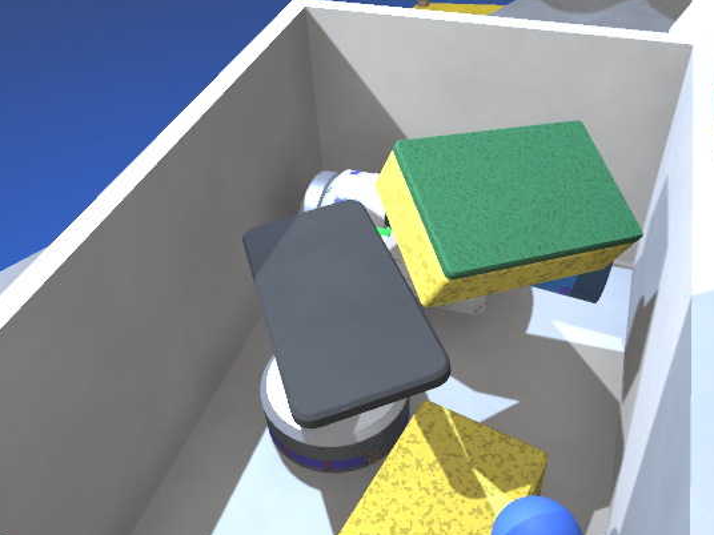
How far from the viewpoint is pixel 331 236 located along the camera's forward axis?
37.5 cm

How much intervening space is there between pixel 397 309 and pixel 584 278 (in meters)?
0.110

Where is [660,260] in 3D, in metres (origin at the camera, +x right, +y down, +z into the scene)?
(0.155, -0.004, 0.360)

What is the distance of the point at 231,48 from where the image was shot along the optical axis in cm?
264.2

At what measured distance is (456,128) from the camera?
48.1 cm

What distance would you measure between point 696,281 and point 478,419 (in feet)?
0.615

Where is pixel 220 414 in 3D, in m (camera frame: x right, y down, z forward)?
(-0.082, 0.089, 0.432)

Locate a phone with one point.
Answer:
(340, 316)

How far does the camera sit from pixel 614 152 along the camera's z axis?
1.486 feet

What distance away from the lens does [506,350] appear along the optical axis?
0.455 meters

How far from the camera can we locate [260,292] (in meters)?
0.349

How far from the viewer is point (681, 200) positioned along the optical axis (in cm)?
32.5

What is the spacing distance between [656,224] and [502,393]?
134mm

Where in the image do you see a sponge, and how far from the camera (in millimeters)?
(502, 209), 314 millimeters

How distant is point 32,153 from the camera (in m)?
2.188

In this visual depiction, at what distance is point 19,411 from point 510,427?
260mm
